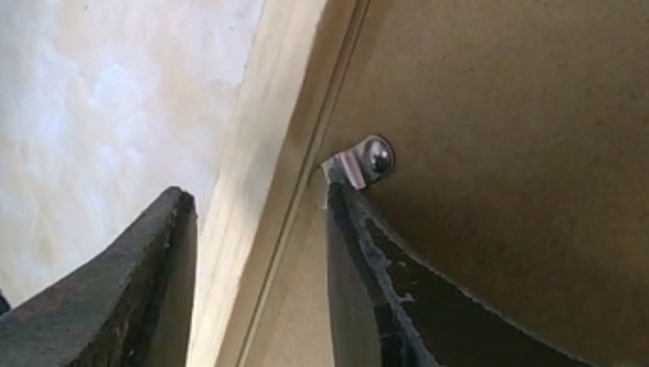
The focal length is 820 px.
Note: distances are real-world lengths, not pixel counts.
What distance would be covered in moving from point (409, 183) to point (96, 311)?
0.227 feet

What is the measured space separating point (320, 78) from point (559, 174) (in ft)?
0.152

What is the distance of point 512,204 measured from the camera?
130 millimetres

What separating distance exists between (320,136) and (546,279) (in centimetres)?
5.0

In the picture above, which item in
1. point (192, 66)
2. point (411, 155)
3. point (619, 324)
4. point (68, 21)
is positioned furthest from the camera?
point (68, 21)

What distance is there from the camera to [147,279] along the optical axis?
101mm

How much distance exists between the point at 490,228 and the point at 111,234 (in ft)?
0.468

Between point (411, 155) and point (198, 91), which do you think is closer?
point (411, 155)

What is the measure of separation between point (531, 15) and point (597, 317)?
0.045m

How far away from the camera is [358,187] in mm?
151

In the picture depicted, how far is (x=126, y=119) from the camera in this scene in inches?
8.84

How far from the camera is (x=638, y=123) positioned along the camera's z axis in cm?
11.3

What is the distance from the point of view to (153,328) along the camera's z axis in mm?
98

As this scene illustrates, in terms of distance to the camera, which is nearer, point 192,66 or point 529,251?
point 529,251

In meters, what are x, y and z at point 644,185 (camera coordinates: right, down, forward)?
(0.044, 0.000, 0.114)

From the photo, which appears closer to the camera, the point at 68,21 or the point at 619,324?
the point at 619,324

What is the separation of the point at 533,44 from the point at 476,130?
0.017 metres

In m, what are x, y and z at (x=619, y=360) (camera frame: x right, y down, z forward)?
(0.042, 0.025, 0.122)

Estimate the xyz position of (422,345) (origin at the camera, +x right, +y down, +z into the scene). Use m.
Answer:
(0.009, 0.015, 0.081)

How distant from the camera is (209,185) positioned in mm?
202

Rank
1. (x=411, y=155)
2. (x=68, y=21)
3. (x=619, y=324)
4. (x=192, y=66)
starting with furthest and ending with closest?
(x=68, y=21), (x=192, y=66), (x=411, y=155), (x=619, y=324)

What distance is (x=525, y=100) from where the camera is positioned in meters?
0.124

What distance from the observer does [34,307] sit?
91mm
